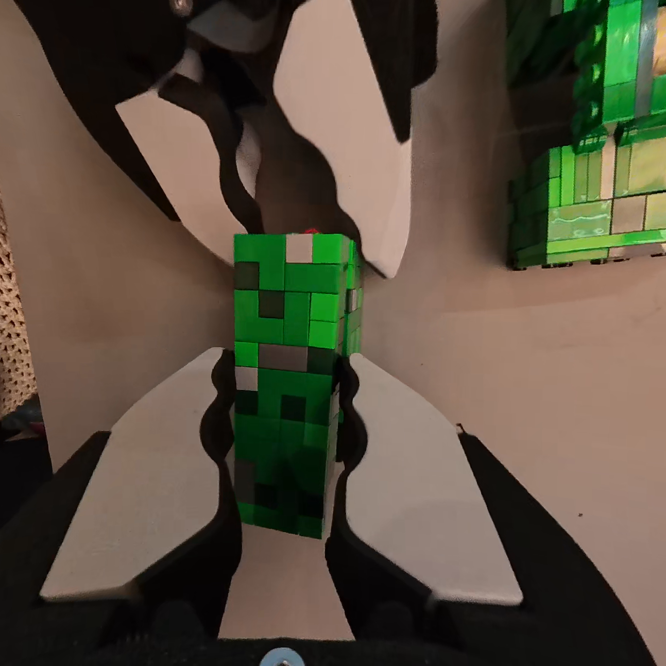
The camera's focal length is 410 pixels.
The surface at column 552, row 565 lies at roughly seven centimetres from the camera.
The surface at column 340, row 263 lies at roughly twelve centimetres from the camera.
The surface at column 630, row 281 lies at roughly eighteen centimetres from the camera.
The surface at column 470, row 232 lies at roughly nineteen centimetres from the camera.
